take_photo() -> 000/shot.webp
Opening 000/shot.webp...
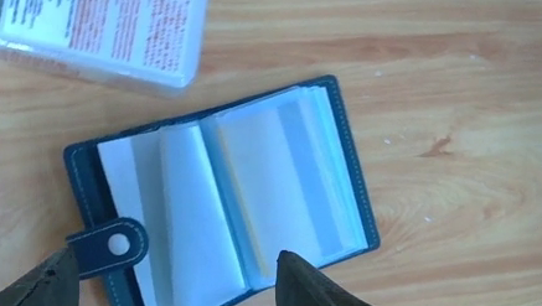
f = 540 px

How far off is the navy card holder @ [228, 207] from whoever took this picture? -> 27.7cm
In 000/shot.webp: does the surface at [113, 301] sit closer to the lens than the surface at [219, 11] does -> yes
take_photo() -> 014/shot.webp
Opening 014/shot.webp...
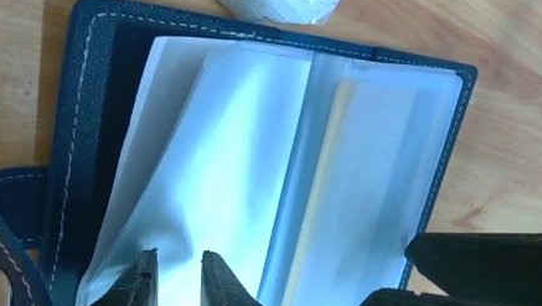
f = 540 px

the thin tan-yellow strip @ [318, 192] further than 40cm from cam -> no
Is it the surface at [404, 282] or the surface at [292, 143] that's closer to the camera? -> the surface at [292, 143]
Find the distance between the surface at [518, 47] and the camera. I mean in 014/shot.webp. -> 24.4cm
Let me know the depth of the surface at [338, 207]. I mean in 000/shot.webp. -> 30.2cm
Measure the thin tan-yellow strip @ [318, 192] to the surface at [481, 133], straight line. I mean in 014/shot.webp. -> 11.0cm
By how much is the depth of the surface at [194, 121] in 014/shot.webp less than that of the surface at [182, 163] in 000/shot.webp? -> 13.3cm
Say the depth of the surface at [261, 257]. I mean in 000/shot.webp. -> 28.2cm
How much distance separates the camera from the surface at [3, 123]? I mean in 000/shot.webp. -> 24.8cm
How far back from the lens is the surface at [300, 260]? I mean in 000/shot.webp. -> 13.4cm
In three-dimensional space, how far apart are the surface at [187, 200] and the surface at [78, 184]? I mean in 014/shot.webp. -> 2.9cm
